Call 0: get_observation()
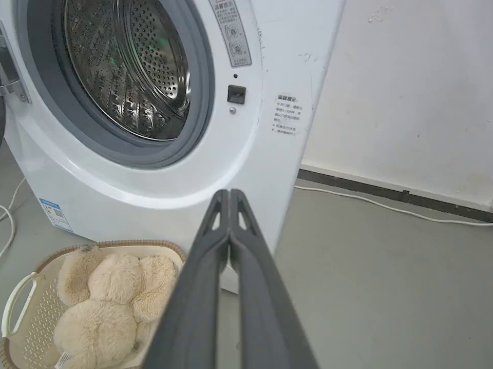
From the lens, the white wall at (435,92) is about 710 millimetres away.
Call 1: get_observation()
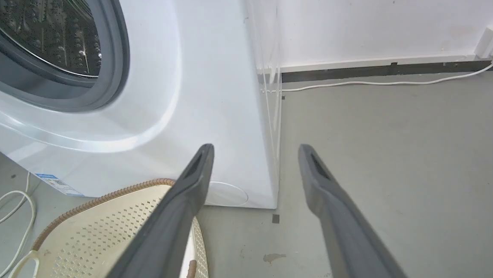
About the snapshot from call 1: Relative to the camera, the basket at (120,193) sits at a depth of 415 millimetres.
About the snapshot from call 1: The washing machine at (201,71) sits 226 millimetres from the camera.
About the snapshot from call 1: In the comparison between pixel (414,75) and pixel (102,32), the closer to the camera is pixel (102,32).
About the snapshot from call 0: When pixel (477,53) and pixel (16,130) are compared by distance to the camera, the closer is pixel (16,130).
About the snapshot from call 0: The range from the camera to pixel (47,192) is 563 millimetres.
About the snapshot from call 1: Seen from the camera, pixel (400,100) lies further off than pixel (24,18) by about 292 millimetres.
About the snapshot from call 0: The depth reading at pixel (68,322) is 399 millimetres.
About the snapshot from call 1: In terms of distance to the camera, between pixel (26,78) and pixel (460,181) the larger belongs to pixel (460,181).
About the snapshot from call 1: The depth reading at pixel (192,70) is 227 millimetres.
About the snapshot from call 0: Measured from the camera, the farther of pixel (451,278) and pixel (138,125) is pixel (451,278).
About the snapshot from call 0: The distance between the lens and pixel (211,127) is 357 millimetres.
